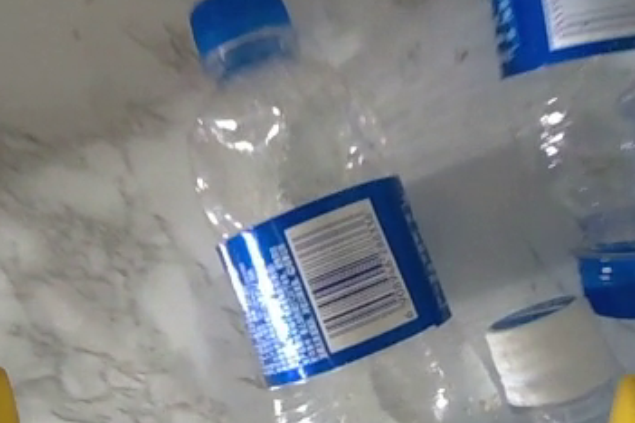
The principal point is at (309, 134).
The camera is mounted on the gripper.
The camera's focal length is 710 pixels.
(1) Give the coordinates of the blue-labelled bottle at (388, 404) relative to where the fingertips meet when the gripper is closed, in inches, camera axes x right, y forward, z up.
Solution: (0.8, 4.1, -1.5)
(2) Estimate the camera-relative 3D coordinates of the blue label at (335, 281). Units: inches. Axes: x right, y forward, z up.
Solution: (0.3, 7.1, -1.5)
